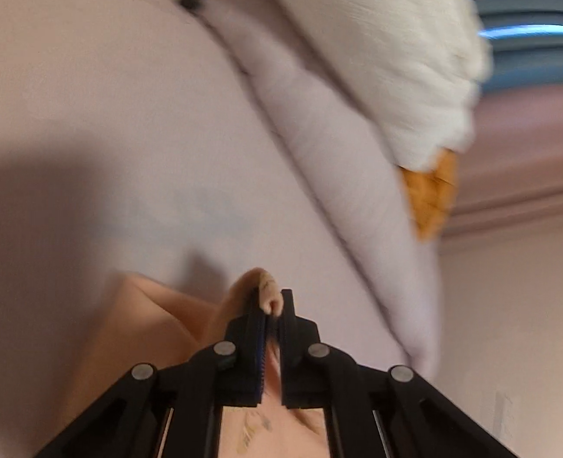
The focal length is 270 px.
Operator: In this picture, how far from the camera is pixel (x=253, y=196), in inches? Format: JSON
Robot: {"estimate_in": 8.1}
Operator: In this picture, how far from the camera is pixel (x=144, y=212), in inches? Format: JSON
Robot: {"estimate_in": 5.1}
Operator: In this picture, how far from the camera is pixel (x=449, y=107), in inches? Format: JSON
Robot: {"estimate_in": 10.0}
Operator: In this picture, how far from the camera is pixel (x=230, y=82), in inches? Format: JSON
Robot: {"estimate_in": 8.0}
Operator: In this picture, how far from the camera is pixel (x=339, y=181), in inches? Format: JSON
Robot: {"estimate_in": 11.0}
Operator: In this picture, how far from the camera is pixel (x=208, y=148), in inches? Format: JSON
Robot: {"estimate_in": 6.9}
